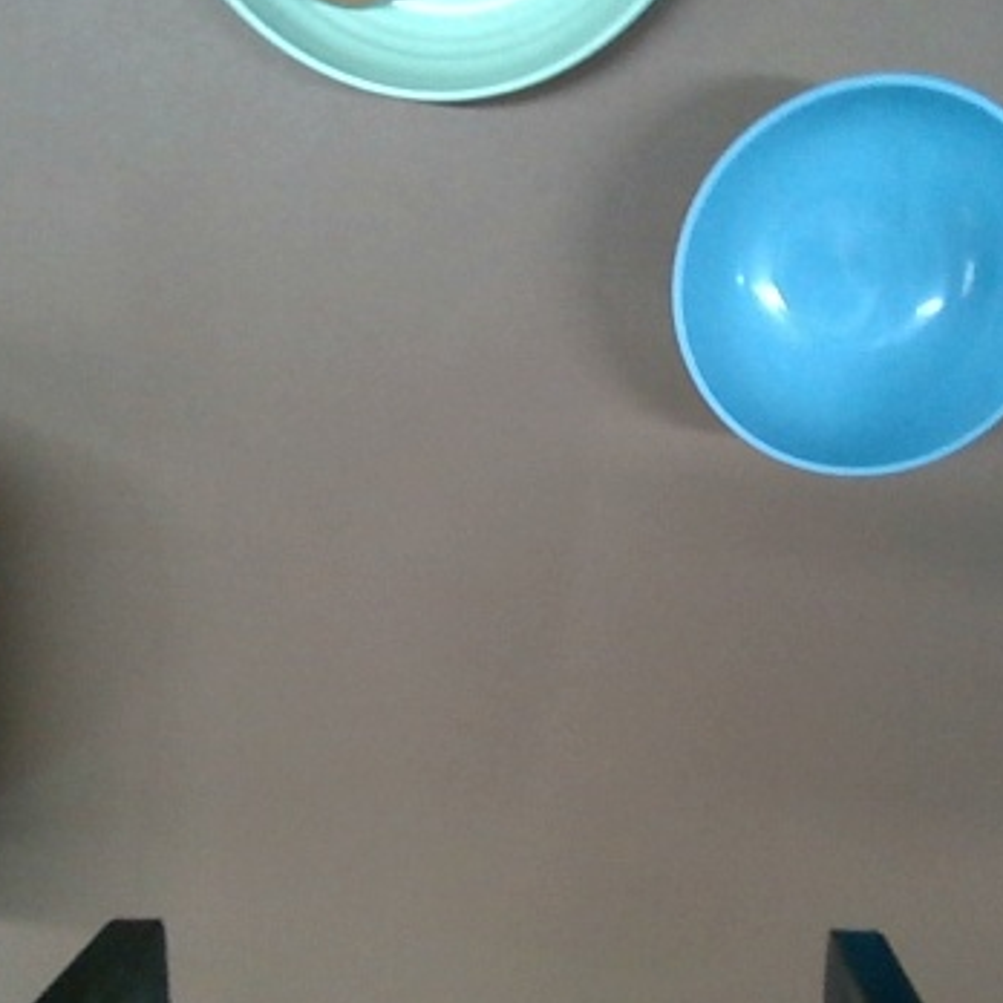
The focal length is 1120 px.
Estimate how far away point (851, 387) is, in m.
0.43
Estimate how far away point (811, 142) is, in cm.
39.7
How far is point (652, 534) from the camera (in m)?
0.48
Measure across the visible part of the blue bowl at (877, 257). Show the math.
Real span ≈ 13.4 cm
Edges: (874, 76), (874, 474)
Apparent span = 474 - 76 = 398 px
